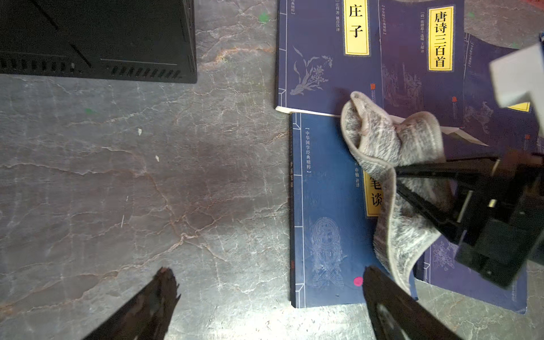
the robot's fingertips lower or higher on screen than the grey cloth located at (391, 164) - lower
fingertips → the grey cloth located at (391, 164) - 163 millimeters
